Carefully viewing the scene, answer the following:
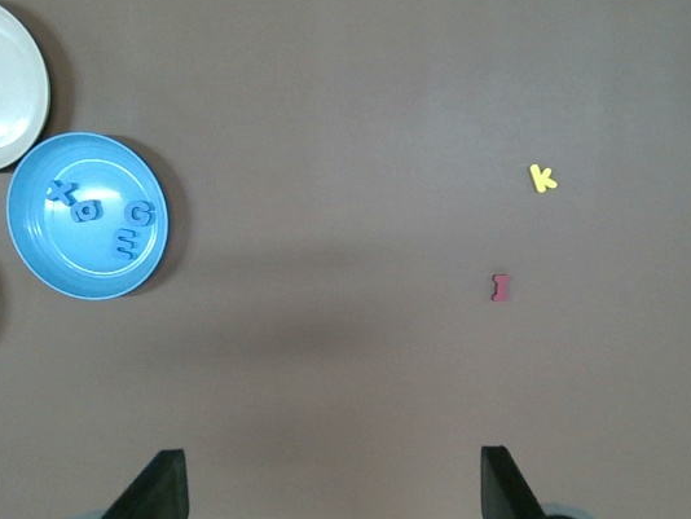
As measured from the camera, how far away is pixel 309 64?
579mm

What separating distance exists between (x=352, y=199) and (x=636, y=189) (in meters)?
0.326

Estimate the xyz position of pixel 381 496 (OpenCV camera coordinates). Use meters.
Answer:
(0.047, 0.310, 0.643)

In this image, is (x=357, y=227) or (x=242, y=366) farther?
(x=242, y=366)

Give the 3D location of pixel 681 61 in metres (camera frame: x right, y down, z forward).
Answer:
(0.369, -0.218, 0.535)

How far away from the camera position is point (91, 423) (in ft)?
2.205

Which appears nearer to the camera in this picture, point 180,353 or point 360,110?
point 360,110

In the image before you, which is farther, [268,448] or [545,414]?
[268,448]

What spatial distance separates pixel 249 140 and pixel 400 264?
0.231 meters

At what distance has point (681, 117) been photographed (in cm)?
54.3

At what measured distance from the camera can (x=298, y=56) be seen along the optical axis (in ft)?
1.901

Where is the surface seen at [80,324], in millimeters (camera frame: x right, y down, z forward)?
(-340, 84, 654)

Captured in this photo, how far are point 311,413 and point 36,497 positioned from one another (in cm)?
41.0

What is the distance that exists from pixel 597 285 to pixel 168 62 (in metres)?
0.567

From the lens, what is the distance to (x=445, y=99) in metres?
0.568

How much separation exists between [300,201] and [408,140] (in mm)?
144

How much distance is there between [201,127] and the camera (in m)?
0.602

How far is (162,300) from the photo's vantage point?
0.637 metres

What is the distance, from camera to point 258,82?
0.588 metres

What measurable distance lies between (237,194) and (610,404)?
0.522 meters

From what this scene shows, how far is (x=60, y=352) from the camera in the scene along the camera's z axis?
2.173 ft
